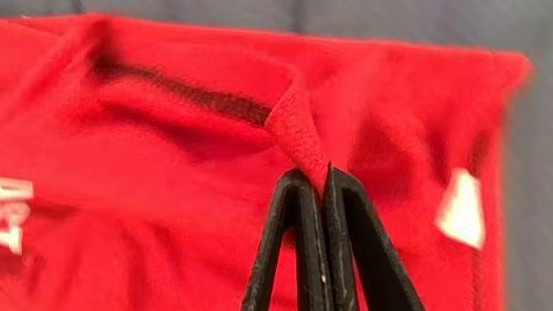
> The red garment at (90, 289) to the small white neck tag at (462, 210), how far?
roughly 17 cm
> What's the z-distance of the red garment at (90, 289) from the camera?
23 cm or so.
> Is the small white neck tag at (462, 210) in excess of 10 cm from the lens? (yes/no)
Yes
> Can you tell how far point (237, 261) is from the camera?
About 22 cm from the camera.
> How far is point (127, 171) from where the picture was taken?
That's 23 cm.
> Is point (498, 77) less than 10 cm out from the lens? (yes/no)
No
